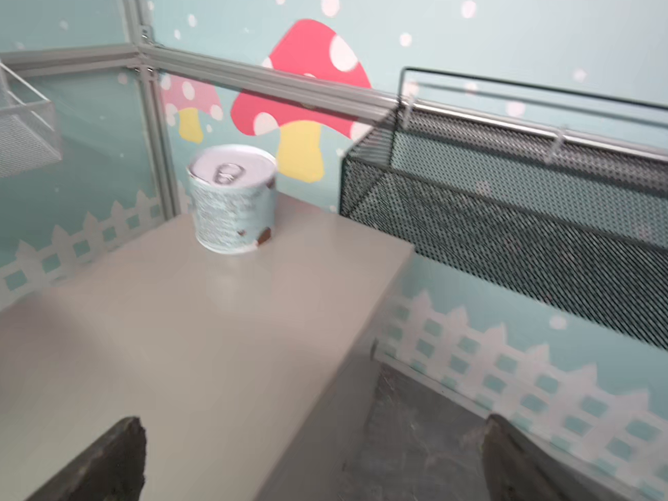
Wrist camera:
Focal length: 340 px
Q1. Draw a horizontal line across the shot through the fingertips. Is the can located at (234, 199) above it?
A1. Yes.

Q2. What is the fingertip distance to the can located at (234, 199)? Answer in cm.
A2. I'd put it at 20.2 centimetres.

